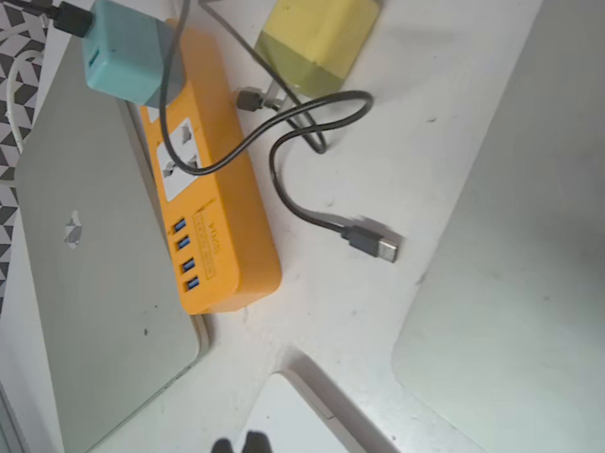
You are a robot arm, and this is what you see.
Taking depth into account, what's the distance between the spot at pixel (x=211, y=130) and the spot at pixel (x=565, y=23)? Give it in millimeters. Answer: That's roughly 144 millimeters.
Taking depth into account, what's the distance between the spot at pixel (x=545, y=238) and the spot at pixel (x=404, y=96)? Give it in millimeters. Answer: That's roughly 68 millimeters.
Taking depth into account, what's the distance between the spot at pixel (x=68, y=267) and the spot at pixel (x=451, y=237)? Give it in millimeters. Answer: That's roughly 290 millimeters.
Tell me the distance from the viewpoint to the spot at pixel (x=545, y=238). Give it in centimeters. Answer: Close to 15.6 centimeters.
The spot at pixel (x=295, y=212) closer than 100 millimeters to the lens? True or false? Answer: false
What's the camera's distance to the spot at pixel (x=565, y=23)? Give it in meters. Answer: Estimated at 0.155 meters.
